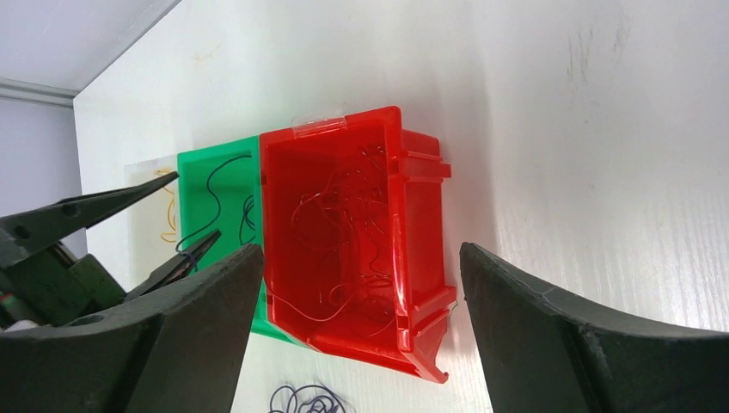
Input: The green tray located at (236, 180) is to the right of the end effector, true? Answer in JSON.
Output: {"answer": false}
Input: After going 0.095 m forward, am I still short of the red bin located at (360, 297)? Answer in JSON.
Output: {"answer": false}
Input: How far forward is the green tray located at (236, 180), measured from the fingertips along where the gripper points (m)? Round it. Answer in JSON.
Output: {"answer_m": 0.17}
